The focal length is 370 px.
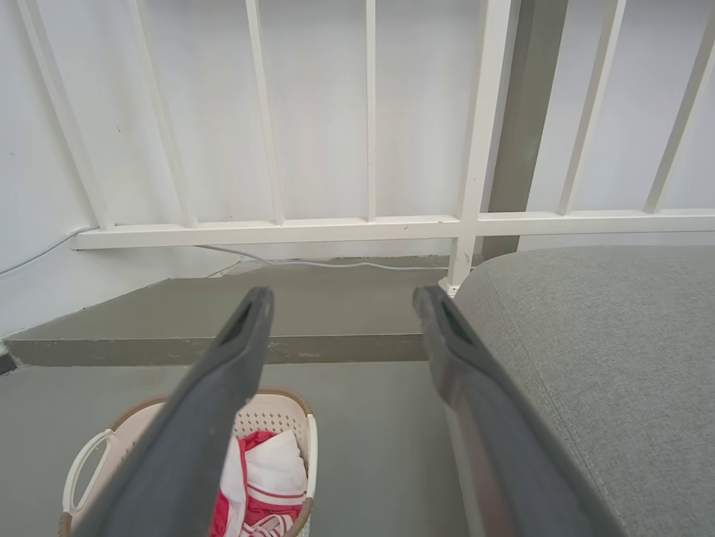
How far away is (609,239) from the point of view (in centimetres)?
89.6

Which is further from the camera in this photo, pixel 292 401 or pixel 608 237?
pixel 608 237

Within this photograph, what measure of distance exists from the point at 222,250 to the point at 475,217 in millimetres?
680

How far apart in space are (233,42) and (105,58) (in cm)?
27.2

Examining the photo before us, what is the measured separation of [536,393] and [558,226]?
0.57 meters

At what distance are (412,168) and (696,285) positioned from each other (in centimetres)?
70.0

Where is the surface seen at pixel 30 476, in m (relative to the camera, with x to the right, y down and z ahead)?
(-0.543, 0.346, 0.546)

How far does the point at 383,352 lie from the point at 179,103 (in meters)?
0.74

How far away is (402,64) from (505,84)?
0.825ft

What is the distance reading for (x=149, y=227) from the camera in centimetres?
77.3

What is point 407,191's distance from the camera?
1008 millimetres

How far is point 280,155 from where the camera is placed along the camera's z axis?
94.4 centimetres

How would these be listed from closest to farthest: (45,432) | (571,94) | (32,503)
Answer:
(32,503) → (45,432) → (571,94)

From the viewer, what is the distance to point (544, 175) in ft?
3.03

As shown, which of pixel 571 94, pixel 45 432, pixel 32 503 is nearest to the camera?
pixel 32 503

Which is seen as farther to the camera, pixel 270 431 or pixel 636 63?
pixel 636 63

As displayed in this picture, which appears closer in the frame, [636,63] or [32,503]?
[32,503]

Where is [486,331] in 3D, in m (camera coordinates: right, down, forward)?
(0.141, 0.069, 0.407)

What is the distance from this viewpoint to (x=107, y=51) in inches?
27.13

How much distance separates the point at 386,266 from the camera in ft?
3.19

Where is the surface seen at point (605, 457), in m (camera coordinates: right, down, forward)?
(0.165, 0.126, 0.248)

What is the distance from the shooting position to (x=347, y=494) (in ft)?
1.74

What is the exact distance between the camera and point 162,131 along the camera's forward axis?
2.193 feet
